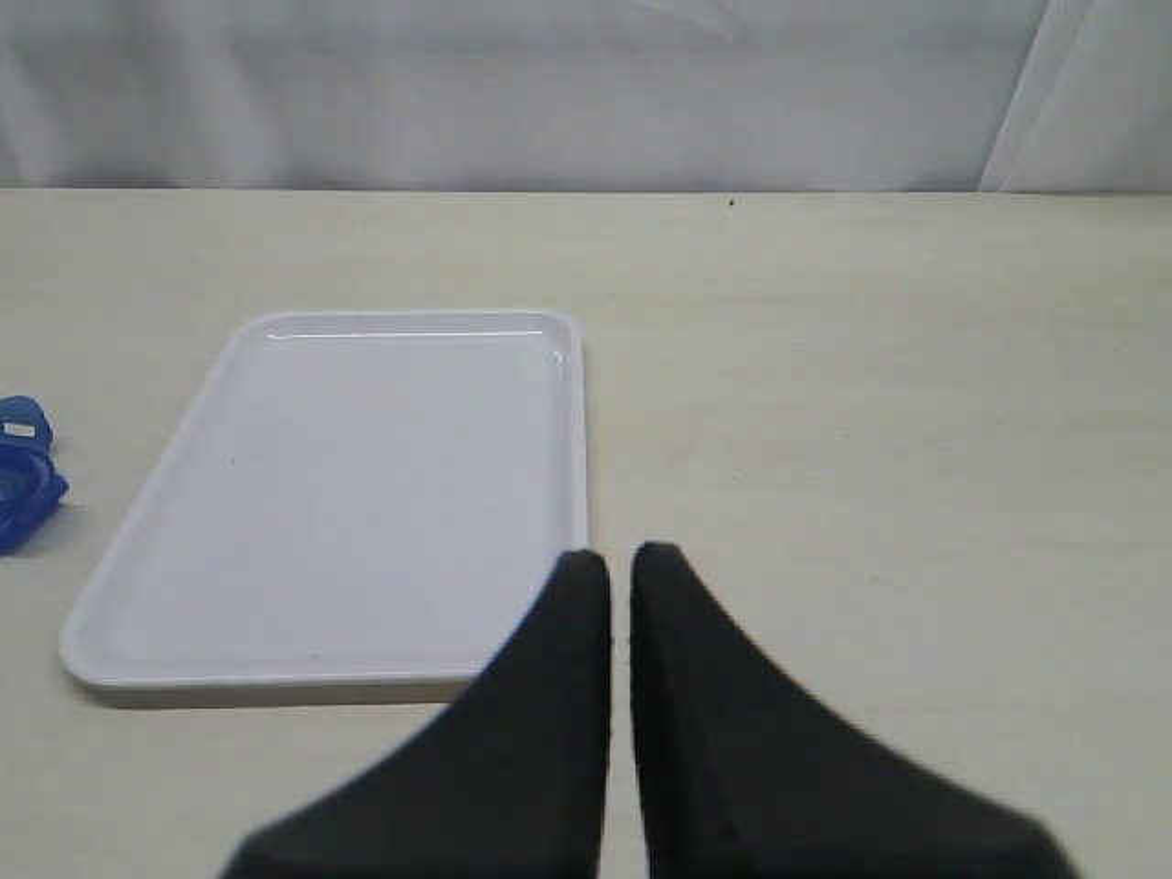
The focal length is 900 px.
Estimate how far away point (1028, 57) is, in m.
0.660
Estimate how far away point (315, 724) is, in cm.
32.7
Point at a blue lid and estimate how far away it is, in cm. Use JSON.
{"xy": [33, 486], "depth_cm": 40.6}
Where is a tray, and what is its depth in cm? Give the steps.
Position in the image: (359, 504)
Endpoints: (132, 506), (586, 506)
Size in pixels = 586 - 132 = 454 px
Actual size ~ 20.3 cm
Depth = focal length * actual size / size in pixels = 900 * 20.3 / 454 = 40.2 cm
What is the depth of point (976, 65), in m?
0.664
